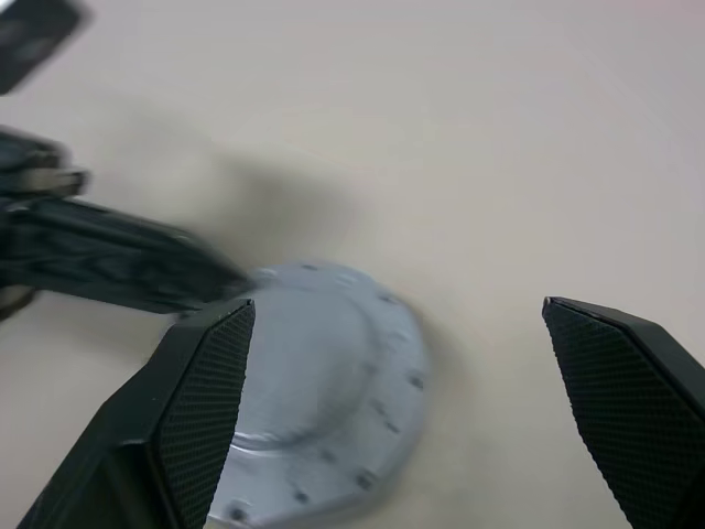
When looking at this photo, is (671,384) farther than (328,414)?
No

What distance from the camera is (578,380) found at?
8.6cm

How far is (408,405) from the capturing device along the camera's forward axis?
142 mm

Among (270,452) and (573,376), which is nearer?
(573,376)

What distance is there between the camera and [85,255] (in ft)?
0.482

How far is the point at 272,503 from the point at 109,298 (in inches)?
3.55

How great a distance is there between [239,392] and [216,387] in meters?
0.017

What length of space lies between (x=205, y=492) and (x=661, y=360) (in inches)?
2.93

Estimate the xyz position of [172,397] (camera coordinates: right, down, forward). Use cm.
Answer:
(-2.5, 1.9, 6.2)

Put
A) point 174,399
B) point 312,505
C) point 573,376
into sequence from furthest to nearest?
point 312,505 → point 573,376 → point 174,399

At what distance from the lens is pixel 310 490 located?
13.0cm

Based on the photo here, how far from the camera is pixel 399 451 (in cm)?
13.5

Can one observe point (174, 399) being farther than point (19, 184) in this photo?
No

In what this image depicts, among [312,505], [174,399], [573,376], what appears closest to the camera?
[174,399]

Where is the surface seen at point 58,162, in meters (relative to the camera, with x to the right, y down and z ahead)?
(-0.105, -0.037, 0.158)

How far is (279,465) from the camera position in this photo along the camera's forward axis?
13.3 centimetres

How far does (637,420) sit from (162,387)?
2.88 inches

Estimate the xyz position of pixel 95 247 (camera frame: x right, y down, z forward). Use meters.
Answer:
(-0.085, -0.006, 0.147)

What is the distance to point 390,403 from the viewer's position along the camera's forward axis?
0.466ft

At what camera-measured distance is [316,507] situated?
0.421ft

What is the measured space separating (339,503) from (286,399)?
0.034 meters

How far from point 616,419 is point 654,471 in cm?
1.0

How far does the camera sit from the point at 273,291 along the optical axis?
0.165 m
